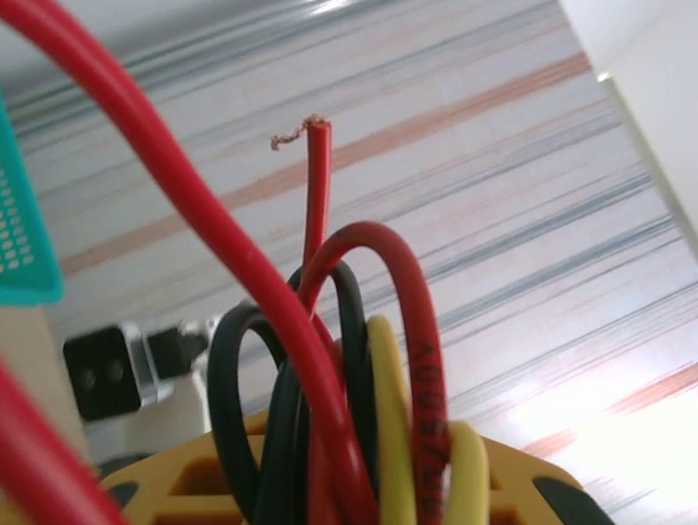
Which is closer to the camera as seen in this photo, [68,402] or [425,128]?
[68,402]

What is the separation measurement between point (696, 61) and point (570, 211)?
140.8cm

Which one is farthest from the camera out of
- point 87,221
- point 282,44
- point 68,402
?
point 282,44

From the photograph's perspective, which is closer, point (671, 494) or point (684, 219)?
point (671, 494)

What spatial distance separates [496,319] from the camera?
0.757 metres

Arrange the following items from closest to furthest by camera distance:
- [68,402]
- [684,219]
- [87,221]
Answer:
[68,402], [87,221], [684,219]

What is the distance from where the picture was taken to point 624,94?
213.5 centimetres

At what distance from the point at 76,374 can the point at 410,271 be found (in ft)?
0.657

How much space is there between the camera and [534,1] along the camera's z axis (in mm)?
830

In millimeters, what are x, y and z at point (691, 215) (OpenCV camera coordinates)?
(1463, -203, 2113)

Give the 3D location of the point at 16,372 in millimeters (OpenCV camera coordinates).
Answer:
(-369, 123, 518)

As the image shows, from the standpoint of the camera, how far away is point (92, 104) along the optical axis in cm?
73.0

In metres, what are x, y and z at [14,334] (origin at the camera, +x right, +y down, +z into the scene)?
(-0.387, 0.083, 0.539)

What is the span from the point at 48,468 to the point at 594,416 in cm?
84.5

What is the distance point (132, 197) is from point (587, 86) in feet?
2.521

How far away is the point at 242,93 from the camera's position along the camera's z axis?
2.490 feet

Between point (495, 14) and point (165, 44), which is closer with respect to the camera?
point (165, 44)

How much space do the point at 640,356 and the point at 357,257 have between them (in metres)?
0.467

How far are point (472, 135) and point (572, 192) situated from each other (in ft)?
0.609

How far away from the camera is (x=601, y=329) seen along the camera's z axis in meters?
0.772

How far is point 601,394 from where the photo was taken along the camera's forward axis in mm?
759

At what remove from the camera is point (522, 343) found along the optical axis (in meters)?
0.757

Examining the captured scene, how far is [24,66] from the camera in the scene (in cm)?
71.6
